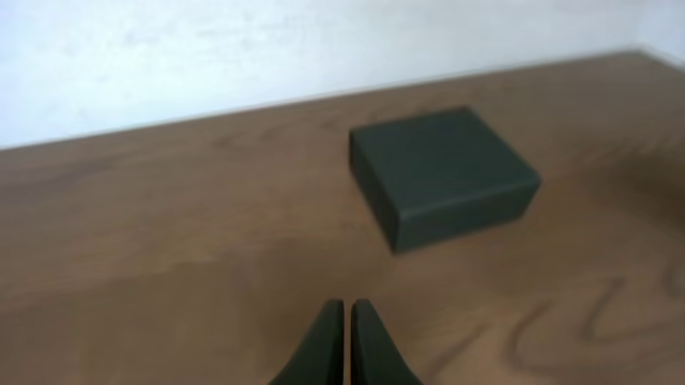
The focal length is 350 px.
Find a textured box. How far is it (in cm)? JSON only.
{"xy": [447, 183], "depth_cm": 43.1}
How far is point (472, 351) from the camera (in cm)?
36.9
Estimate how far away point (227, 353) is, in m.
0.37
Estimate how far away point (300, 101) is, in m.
0.75
